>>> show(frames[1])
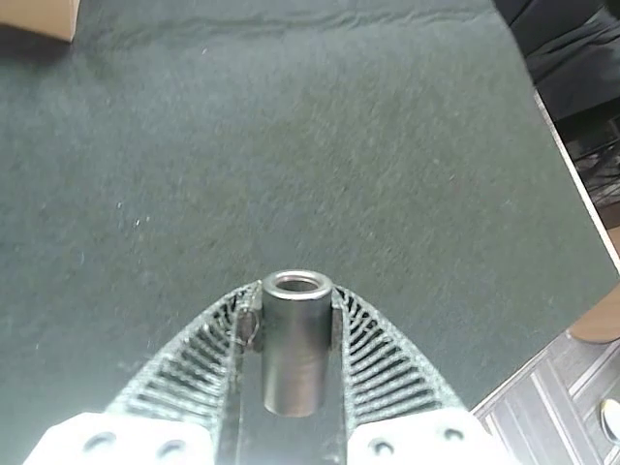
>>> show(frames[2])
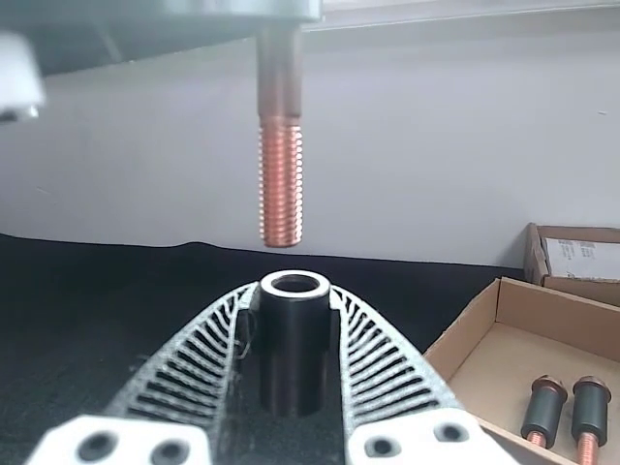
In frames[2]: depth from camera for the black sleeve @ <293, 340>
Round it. About 12 cm.
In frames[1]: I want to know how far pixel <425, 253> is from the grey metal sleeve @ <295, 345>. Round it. About 24 cm.
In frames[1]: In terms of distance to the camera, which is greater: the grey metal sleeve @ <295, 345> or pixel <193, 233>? Pixel <193, 233>.
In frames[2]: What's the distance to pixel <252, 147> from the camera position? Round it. About 47 cm.
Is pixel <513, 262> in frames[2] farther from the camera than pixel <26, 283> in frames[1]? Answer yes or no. Yes.
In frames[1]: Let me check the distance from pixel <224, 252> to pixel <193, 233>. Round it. About 2 cm.
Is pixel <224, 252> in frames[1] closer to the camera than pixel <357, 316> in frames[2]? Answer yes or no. No.
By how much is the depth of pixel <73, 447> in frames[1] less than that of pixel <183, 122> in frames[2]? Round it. 41 cm.
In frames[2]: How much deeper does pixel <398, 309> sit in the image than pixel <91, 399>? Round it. About 6 cm.
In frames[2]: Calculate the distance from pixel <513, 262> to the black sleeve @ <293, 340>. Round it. About 39 cm.
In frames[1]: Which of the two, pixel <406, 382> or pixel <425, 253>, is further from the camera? Pixel <425, 253>.
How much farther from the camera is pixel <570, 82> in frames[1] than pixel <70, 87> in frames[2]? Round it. 32 cm.
